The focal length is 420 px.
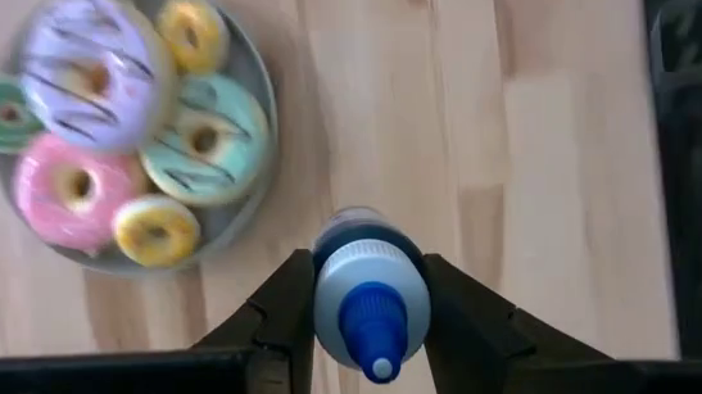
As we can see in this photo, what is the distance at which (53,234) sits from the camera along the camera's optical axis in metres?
0.26

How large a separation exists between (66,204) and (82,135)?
61 mm

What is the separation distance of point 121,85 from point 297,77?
109 millimetres

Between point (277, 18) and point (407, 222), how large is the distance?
0.540ft

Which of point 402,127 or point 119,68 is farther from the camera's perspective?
point 402,127

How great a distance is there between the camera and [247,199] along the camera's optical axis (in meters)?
0.27

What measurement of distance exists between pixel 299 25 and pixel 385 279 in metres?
0.24

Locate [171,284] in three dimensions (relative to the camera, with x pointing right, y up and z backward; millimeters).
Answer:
(-126, -61, -288)

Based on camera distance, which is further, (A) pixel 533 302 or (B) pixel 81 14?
(A) pixel 533 302

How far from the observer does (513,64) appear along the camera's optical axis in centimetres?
27.8

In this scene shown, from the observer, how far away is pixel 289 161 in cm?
28.4

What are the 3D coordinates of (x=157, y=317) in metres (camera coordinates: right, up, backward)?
(-0.137, -0.085, -0.288)

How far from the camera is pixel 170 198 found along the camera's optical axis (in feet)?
0.83

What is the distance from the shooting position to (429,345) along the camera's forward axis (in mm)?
92

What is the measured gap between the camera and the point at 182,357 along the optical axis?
0.117 feet

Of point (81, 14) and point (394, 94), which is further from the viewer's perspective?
point (394, 94)

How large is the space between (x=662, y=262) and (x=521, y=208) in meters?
0.10

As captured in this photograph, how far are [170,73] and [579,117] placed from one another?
25.8 cm

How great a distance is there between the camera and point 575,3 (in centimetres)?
27.6

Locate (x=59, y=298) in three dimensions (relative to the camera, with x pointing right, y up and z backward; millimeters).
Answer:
(-209, -73, -290)

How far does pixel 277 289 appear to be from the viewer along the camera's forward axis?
0.08m
